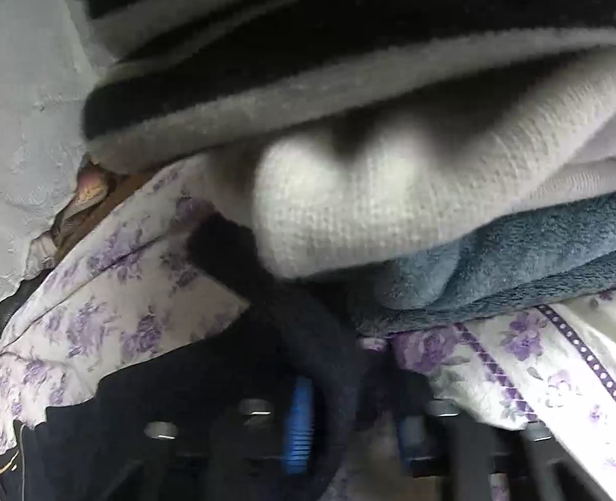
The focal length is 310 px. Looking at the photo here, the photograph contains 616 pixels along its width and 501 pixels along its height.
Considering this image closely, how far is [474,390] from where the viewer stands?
0.095 meters

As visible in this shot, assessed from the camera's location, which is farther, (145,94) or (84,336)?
(84,336)

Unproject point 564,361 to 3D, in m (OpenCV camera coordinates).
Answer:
(0.096, 0.041, 0.084)

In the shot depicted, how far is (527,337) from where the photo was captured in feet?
0.321

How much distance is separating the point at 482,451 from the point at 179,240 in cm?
25.0

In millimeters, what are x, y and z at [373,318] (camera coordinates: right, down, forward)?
(26, 28, 124)

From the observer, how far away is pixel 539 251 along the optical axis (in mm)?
85

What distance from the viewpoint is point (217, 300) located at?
190 mm

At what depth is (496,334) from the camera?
106 mm

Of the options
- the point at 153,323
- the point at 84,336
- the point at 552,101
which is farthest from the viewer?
the point at 84,336

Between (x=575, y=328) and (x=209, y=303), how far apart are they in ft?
0.647

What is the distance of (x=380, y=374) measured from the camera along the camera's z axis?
0.114m

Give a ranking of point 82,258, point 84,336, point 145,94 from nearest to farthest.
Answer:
1. point 145,94
2. point 84,336
3. point 82,258

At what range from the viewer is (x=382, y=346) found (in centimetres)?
12.5

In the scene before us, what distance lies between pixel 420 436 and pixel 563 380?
0.067 meters

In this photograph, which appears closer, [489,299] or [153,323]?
[489,299]

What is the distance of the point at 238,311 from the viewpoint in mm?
175

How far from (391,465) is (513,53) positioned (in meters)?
0.121

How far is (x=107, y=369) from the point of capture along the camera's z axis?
0.622ft

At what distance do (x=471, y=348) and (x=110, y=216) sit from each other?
16.00 inches

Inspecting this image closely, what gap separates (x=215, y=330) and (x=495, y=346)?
14.6cm

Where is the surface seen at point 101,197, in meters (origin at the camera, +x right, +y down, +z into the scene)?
(-0.402, -0.106, 0.506)

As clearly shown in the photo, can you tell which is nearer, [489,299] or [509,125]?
[509,125]
